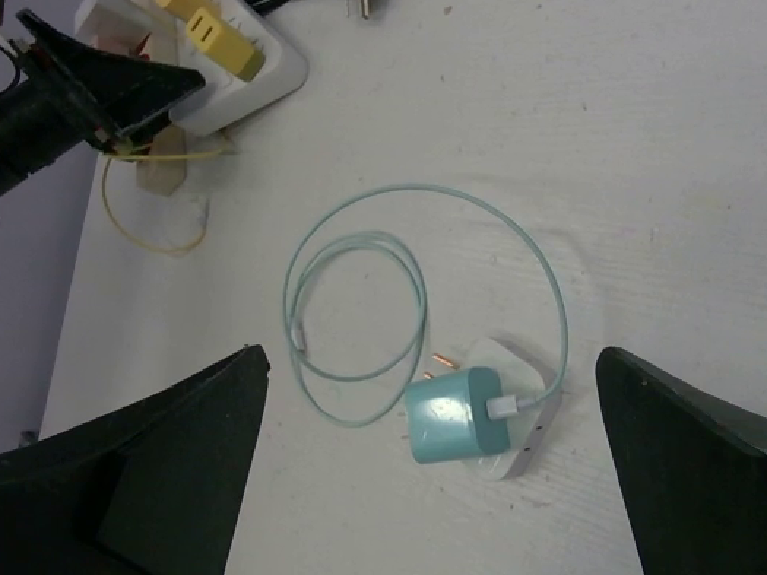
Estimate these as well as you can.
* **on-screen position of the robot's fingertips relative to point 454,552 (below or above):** above
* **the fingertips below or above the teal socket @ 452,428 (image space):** above
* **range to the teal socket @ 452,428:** 272 millimetres
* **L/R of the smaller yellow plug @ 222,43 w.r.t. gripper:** left
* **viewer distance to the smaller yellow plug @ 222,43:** 418 millimetres
